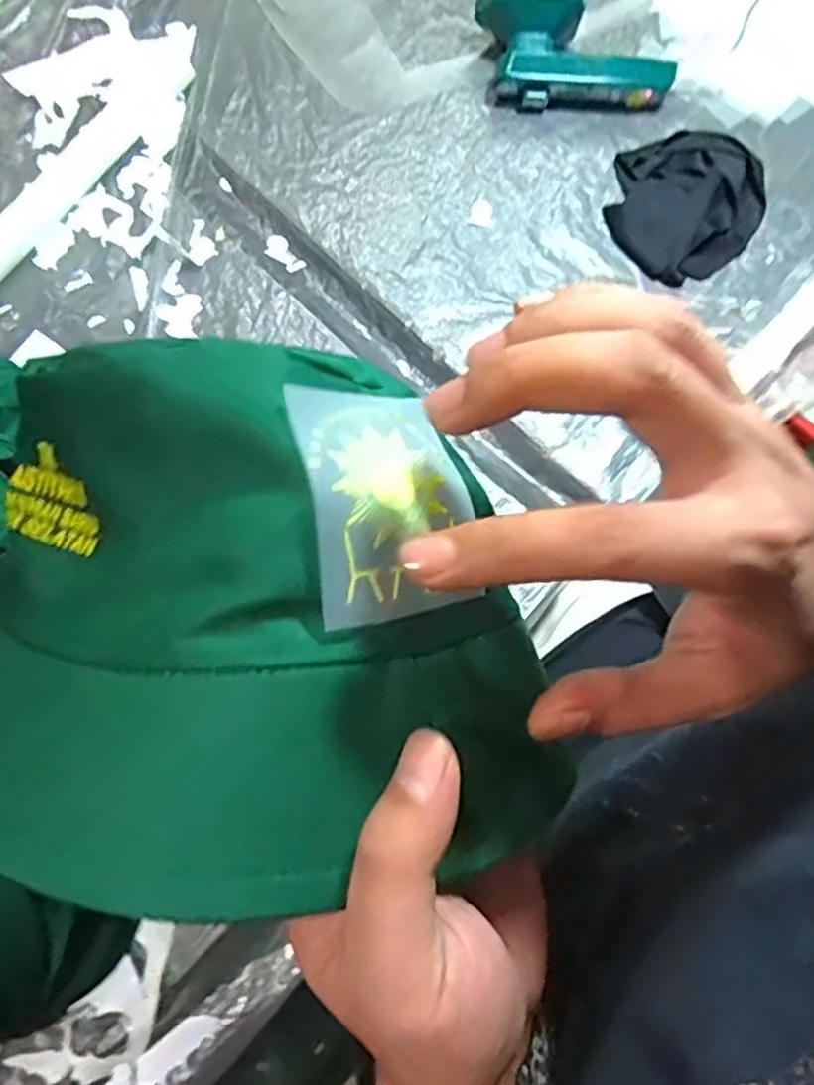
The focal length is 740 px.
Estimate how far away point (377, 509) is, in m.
0.202
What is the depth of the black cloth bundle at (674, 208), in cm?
66.7
